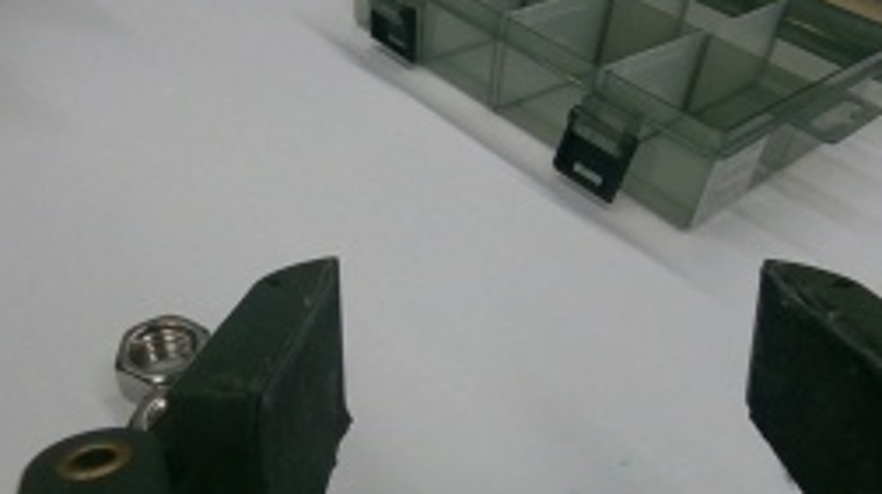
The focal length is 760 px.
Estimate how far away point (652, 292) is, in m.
0.24
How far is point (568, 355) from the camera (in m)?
0.21
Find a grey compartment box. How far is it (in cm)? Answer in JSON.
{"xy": [670, 64], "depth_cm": 28.6}
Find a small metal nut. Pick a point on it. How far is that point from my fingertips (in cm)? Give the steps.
Where the fingertips would meet: at (541, 309), depth ≈ 11.2 cm
Small metal nut: at (159, 345), depth ≈ 18.3 cm
Forward = object depth - fingertip depth = 18.3 - 11.2 = 7.1 cm
Right of the fingertips ≈ -8.6 cm
Down from the fingertips ≈ 1.3 cm
Straight-line distance = √(forward² + right² + down²) = √(7.1² + (-8.6)² + 1.3²) = 11.2 cm
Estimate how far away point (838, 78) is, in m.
0.28
